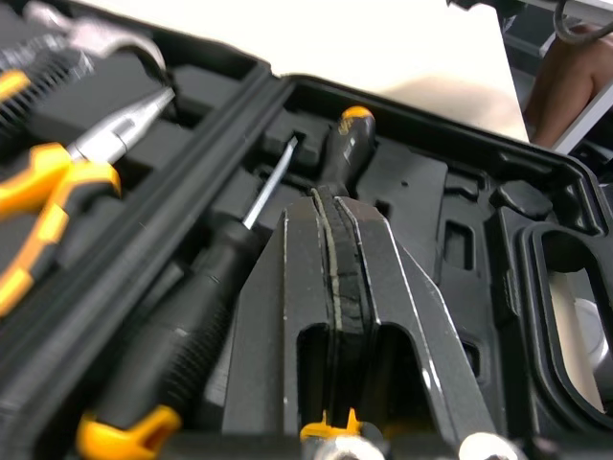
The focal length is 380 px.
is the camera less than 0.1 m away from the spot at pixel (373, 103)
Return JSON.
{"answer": false}
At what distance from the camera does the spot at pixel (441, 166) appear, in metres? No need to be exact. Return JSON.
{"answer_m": 0.21}
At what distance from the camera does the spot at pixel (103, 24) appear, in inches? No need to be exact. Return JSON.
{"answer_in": 10}
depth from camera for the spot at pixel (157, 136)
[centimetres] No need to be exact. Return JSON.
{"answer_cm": 19}
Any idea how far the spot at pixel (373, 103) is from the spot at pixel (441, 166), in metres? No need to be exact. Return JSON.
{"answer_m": 0.06}
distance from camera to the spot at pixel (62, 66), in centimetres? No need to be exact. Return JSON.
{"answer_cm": 22}
